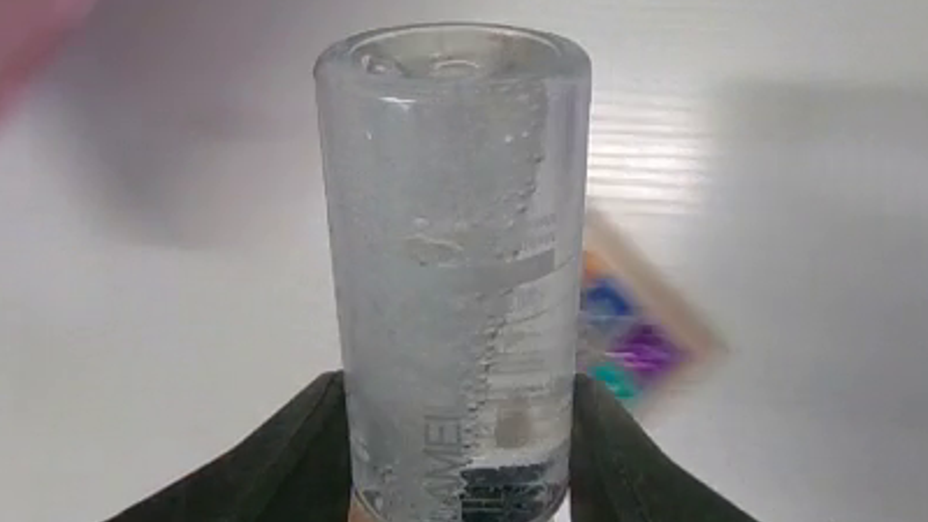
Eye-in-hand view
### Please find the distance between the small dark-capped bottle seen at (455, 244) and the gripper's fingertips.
Distance is 49 mm.

